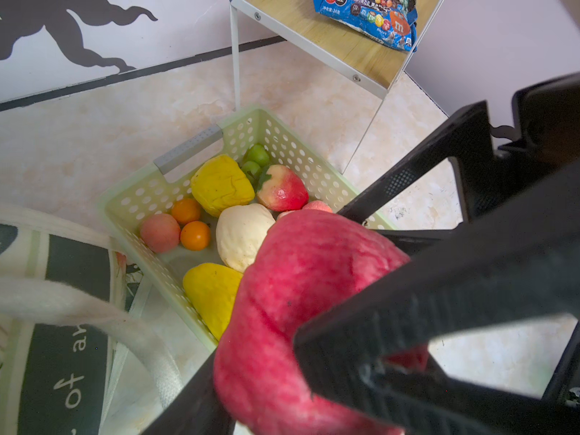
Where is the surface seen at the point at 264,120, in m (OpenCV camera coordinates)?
(-0.032, -0.122, 0.329)

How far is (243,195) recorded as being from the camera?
0.30 meters

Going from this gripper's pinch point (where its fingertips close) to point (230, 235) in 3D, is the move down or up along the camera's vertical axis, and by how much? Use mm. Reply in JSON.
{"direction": "up", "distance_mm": 30}

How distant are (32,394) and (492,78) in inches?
28.18

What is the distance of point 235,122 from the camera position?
0.30 m

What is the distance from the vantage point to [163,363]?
0.18m

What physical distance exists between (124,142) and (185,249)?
181 millimetres

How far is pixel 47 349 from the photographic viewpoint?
0.554 feet

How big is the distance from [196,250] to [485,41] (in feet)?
2.02

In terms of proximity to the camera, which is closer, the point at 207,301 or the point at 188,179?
the point at 207,301

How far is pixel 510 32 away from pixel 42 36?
74.1 cm

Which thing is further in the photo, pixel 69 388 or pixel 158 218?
pixel 158 218

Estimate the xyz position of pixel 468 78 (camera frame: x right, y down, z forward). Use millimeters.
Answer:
(384, -280, 472)

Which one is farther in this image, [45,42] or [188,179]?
[45,42]

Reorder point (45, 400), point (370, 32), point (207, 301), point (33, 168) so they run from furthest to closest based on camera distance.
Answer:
point (33, 168)
point (370, 32)
point (207, 301)
point (45, 400)

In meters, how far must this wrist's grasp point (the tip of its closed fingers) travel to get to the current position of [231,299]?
0.14

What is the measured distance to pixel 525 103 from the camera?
0.08m

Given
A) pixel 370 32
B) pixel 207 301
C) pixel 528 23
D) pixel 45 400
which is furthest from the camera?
pixel 528 23

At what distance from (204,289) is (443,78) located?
624mm

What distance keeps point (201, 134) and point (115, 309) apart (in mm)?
192

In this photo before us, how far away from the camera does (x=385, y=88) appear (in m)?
0.24

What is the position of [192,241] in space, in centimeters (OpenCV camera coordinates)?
(-11.0, 2.5, 29.6)

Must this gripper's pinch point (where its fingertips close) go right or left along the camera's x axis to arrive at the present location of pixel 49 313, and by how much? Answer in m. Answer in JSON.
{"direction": "left", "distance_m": 0.116}

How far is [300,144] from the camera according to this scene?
0.31 m

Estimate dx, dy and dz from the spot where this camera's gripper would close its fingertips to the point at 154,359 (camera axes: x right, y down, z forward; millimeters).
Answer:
(-103, 45, 89)

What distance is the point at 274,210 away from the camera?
325mm

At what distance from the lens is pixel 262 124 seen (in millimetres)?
336
